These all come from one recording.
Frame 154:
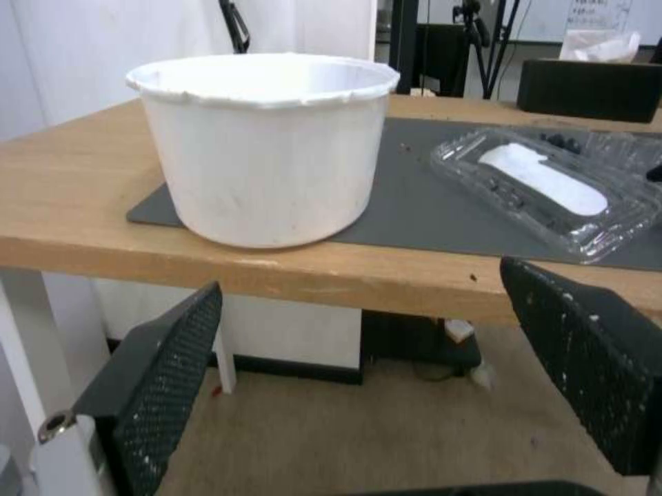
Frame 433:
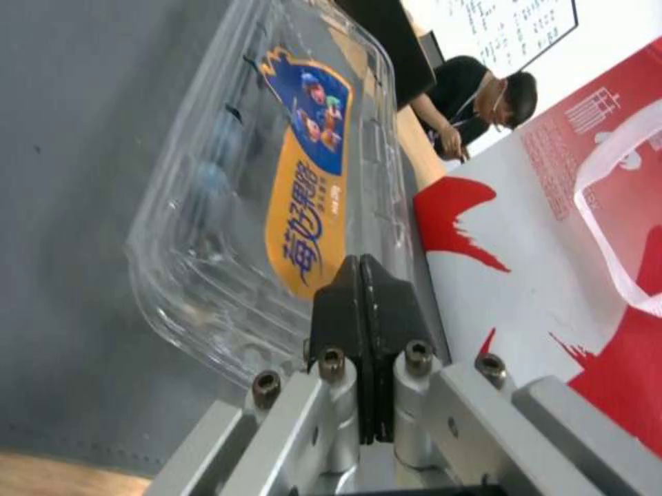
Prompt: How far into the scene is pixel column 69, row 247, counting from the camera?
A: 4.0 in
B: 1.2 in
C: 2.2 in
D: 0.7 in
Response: A: 4.0 in

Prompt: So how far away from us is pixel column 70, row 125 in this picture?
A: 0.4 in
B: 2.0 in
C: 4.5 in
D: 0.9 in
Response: C: 4.5 in

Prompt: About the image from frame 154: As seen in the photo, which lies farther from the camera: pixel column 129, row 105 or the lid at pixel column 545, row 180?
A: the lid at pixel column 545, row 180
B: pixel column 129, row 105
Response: B: pixel column 129, row 105

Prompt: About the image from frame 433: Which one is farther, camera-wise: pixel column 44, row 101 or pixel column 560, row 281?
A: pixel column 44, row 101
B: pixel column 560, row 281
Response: B: pixel column 560, row 281

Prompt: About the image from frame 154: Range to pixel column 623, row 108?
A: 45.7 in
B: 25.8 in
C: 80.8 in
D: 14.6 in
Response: B: 25.8 in

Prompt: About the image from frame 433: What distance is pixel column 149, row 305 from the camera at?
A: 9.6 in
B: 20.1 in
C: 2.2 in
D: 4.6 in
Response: D: 4.6 in

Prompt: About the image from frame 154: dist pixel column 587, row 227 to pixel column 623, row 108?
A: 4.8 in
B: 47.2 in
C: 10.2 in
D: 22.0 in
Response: D: 22.0 in

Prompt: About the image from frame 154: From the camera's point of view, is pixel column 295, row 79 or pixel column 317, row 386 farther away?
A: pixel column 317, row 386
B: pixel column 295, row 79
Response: A: pixel column 317, row 386

